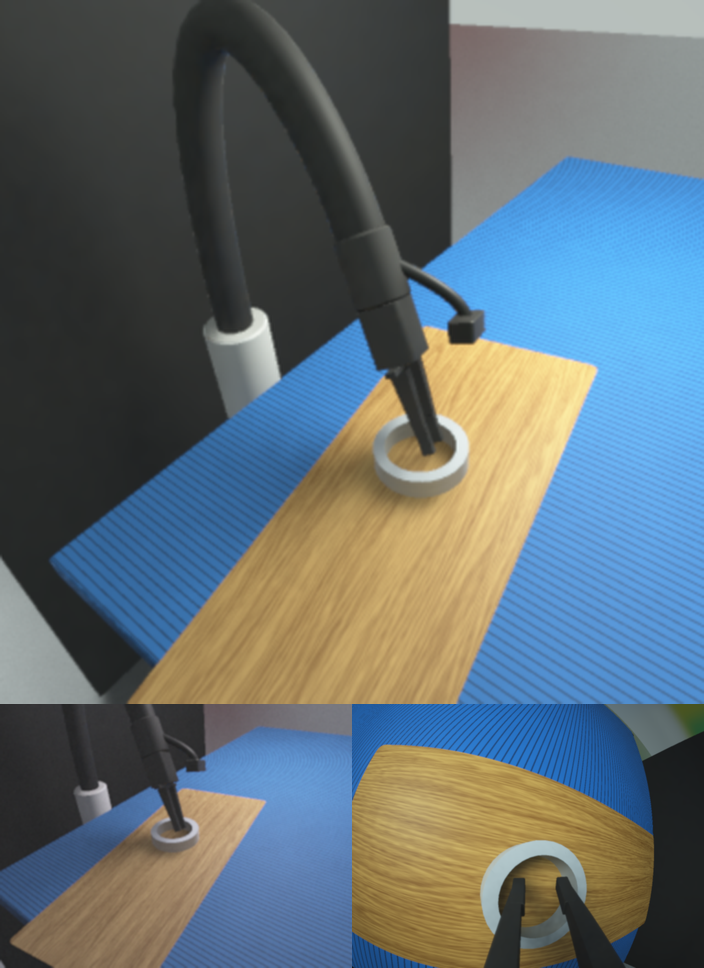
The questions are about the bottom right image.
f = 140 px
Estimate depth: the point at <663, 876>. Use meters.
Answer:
The range from the camera to the point at <663, 876> is 0.324 meters.
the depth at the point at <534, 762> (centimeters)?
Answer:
The z-distance from the camera to the point at <534, 762> is 15.5 centimeters.
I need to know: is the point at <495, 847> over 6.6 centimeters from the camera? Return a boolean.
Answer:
True
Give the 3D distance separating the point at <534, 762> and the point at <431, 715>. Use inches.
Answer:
Measured point to point, the point at <534, 762> and the point at <431, 715> are 6.5 inches apart.
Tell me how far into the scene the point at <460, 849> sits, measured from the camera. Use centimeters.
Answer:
The distance from the camera to the point at <460, 849> is 11.3 centimeters.
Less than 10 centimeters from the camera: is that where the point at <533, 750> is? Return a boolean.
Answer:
False
